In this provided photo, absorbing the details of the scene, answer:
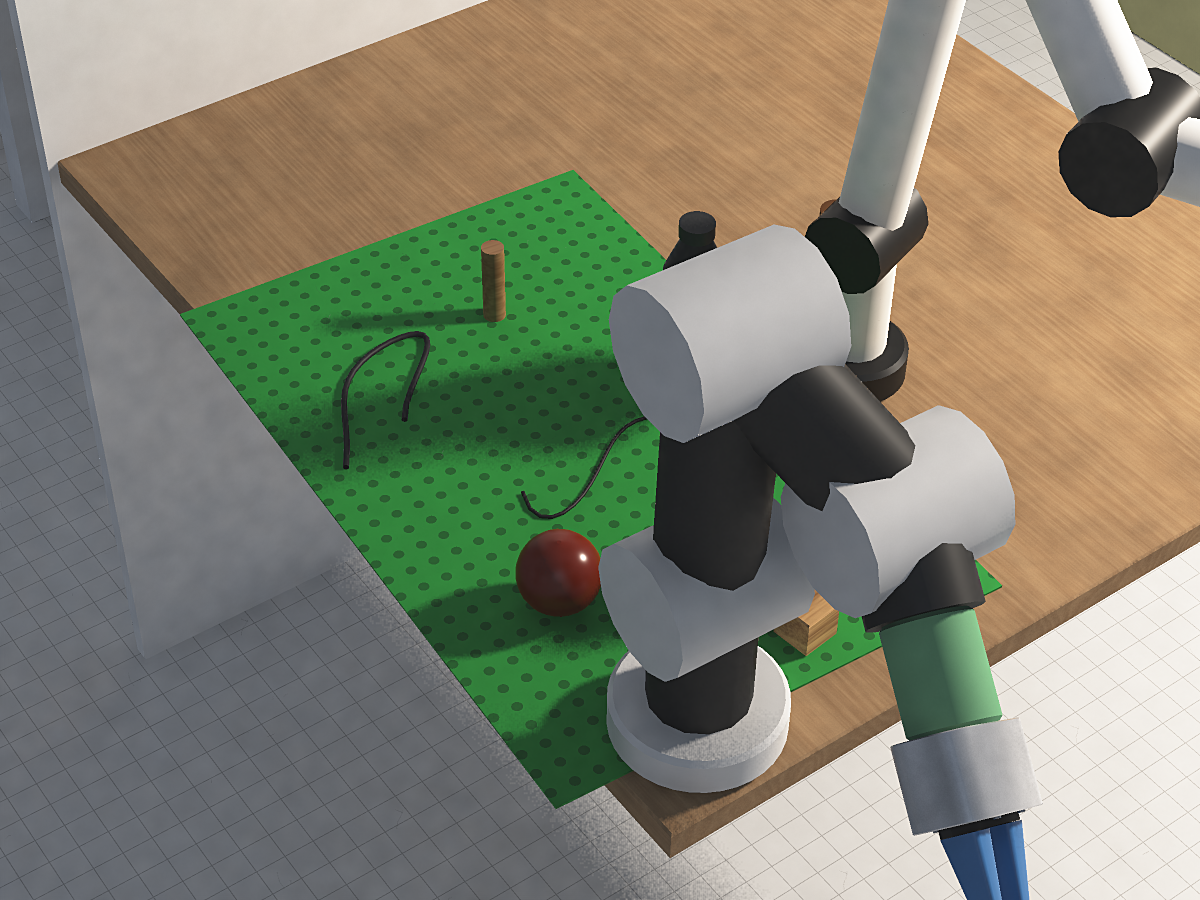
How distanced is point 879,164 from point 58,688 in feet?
4.26

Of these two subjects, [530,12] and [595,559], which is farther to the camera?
[530,12]

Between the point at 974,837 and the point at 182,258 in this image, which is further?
the point at 182,258

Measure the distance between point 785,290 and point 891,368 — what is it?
0.56 m

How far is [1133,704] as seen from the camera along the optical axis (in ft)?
8.46

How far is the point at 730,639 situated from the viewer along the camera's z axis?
1494 millimetres

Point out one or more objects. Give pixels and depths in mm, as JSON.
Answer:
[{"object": "cylinder", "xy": [493, 280], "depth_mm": 1927}]

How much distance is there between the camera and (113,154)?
213.7 cm

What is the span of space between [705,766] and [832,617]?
0.18 m

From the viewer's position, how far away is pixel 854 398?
53.76 inches

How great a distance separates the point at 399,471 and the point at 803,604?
1.427 feet

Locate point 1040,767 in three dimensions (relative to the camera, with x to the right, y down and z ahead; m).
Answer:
(0.495, 0.357, 2.511)

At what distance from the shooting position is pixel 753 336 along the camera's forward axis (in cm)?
131.6

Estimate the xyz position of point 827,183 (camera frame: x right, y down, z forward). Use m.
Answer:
(0.215, -0.252, 2.114)

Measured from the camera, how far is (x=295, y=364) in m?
1.92

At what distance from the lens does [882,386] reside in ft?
6.15

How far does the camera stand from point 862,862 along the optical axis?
2.41 meters

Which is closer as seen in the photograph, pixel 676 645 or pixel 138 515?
pixel 676 645
